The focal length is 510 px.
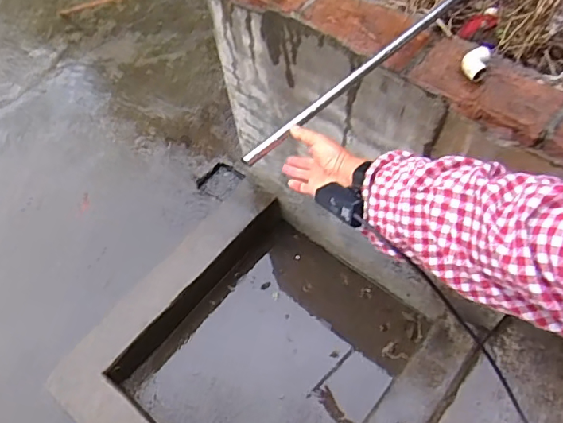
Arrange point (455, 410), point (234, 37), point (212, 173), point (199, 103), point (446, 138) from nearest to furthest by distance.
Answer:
point (446, 138)
point (234, 37)
point (455, 410)
point (212, 173)
point (199, 103)

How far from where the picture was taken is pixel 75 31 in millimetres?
2197

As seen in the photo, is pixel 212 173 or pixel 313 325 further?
pixel 212 173

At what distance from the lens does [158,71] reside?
82.21 inches

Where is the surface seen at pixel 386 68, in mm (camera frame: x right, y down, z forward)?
(181, -245, 871)

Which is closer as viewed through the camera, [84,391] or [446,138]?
[446,138]

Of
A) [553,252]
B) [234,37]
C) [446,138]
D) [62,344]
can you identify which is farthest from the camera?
[62,344]

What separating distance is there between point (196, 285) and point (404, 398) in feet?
2.271

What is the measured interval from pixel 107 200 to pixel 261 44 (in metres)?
0.963

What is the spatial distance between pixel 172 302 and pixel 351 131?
743mm

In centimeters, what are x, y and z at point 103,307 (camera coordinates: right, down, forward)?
(-58.6, 31.6, 167.3)

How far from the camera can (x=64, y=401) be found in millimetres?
1332

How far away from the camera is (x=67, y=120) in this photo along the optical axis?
75.98 inches

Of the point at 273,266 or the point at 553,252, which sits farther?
the point at 273,266

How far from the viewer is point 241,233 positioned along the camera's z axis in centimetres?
160.5

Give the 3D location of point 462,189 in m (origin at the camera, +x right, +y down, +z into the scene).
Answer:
(0.158, -0.019, 0.442)

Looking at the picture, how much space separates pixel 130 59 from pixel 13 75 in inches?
18.76

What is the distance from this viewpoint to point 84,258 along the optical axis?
174.3 centimetres

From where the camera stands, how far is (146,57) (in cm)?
212.9

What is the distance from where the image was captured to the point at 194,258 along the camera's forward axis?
60.23 inches

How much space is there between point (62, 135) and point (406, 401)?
4.948ft

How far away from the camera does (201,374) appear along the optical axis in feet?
4.835

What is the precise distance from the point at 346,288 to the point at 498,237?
3.961 ft
